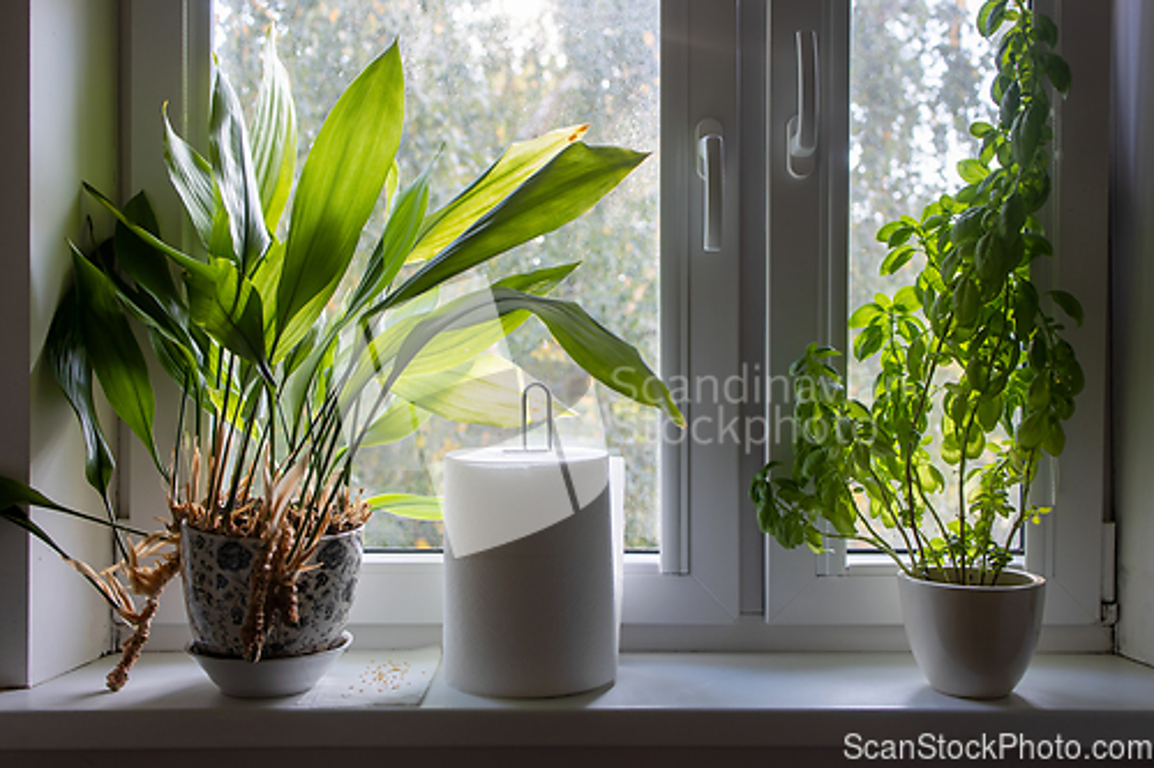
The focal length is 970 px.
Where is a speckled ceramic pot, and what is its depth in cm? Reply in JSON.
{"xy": [231, 593], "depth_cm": 85.8}
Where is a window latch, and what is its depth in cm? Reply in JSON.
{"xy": [804, 109], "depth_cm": 101.8}
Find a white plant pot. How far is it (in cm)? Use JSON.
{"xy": [972, 633], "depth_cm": 90.9}
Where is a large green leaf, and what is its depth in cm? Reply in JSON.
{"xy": [338, 194], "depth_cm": 84.6}
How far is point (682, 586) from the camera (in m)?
1.08
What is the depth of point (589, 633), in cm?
92.1
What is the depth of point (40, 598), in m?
0.94
